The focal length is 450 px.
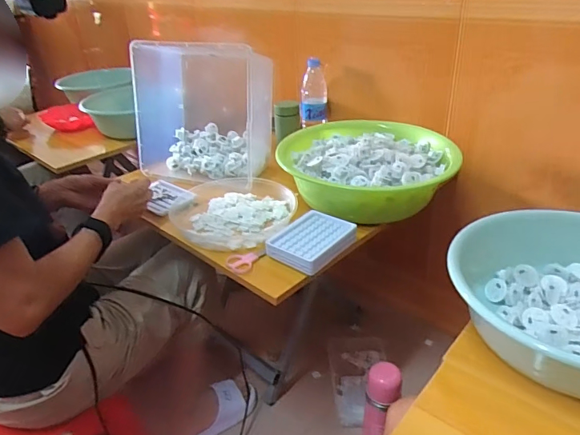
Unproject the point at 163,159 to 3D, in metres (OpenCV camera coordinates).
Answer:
(-0.275, -0.127, 0.983)

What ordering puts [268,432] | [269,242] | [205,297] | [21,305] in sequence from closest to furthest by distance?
[21,305] < [269,242] < [205,297] < [268,432]

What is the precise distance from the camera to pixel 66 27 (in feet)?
4.92

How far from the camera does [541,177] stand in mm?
854

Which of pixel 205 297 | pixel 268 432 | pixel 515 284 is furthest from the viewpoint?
pixel 268 432

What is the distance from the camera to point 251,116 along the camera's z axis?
0.85m

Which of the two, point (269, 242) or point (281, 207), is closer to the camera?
point (269, 242)

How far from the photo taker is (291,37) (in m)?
1.05

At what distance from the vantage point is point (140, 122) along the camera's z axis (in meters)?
0.92

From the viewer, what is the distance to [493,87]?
84.5cm

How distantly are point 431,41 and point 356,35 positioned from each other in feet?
0.52

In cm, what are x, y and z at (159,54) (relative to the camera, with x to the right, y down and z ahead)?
(-25.9, -32.2, 88.9)

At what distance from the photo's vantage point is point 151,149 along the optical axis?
3.137 feet

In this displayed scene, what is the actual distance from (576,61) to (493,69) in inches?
5.13

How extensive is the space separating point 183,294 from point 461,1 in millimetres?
745

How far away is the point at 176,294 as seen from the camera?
0.86 m

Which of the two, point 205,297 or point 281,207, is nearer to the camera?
point 281,207

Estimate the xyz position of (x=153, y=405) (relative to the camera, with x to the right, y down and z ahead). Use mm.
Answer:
(-255, 351, 841)

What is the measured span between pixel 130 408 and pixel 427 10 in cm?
89.7

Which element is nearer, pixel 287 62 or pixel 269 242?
pixel 269 242

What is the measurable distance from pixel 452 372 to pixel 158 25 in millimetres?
1687

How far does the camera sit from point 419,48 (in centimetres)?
87.9

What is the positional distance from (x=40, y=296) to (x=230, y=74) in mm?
563
